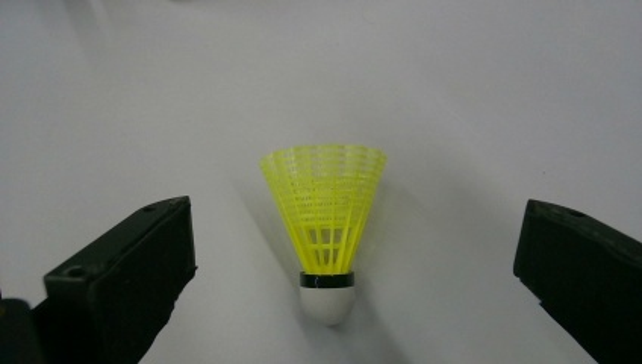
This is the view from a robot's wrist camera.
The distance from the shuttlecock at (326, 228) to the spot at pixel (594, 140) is 7.0 in.
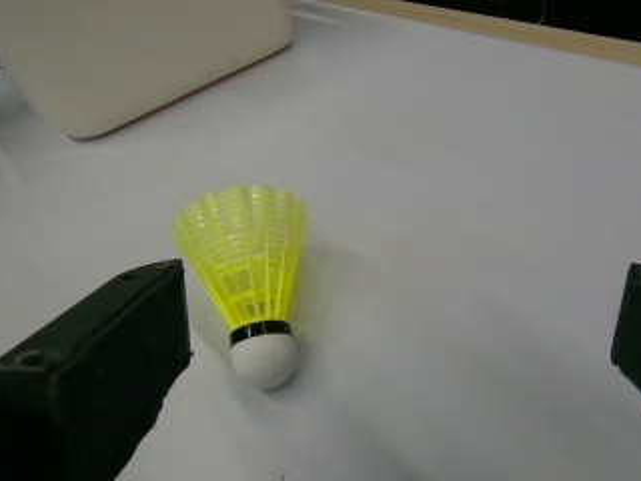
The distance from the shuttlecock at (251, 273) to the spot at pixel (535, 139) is 7.9 in.
